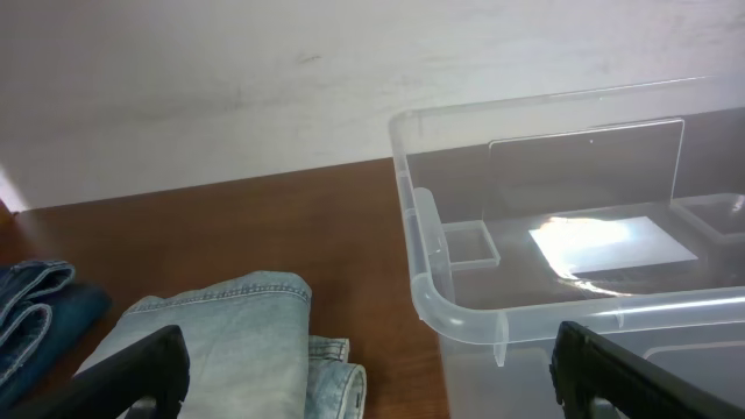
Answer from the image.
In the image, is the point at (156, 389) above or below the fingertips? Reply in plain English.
In the image, the point at (156, 389) is below the fingertips.
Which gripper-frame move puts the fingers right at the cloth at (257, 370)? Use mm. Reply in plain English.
Approximately 76 mm left, 131 mm down and 105 mm forward.
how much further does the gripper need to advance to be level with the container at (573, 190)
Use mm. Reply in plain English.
293 mm or so.
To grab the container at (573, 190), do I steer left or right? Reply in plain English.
My answer: right.
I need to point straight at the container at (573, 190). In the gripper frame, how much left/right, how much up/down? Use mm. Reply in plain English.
Aligning the claw with the container at (573, 190) in gripper coordinates takes 209 mm right and 82 mm down.
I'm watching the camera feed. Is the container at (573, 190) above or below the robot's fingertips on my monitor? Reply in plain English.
In the picture, the container at (573, 190) is above the robot's fingertips.
